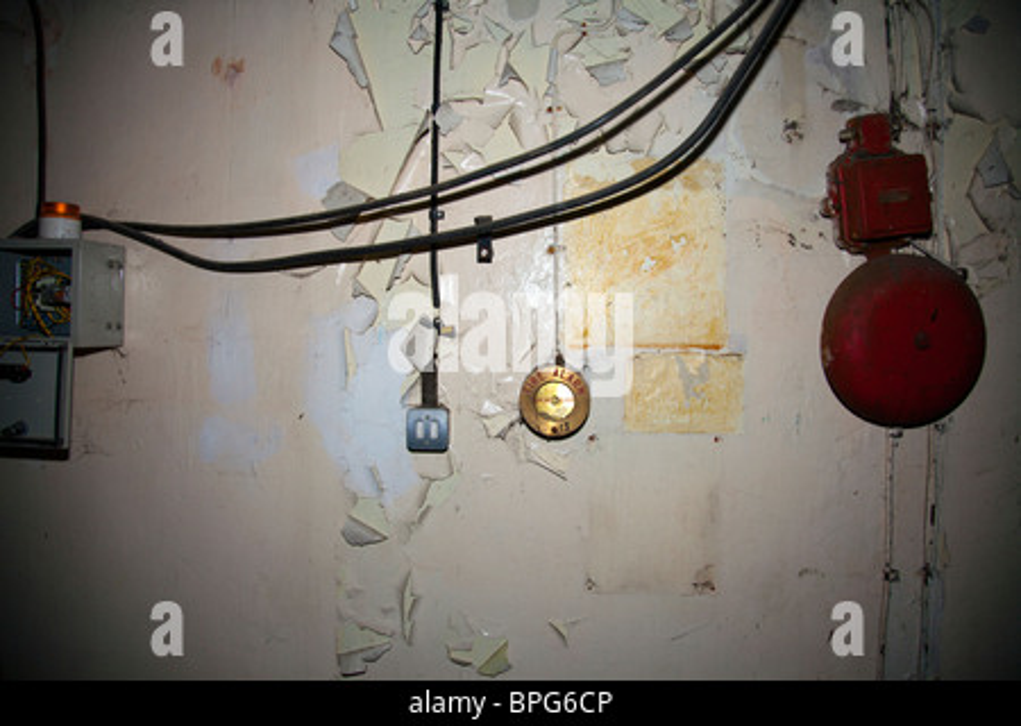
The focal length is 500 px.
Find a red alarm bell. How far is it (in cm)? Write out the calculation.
Location: (892, 293)
Edge pixels: (865, 116), (915, 425)
Apparent span = sqrt((915 - 865)**2 + (425 - 116)**2) = 313 px
Real span ~ 23.0 cm
Depth = focal length * real span / apparent span = 500 * 23.0 / 313 = 36.7 cm
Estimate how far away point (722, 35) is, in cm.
39.0
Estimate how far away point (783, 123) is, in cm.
39.5
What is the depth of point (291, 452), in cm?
41.3
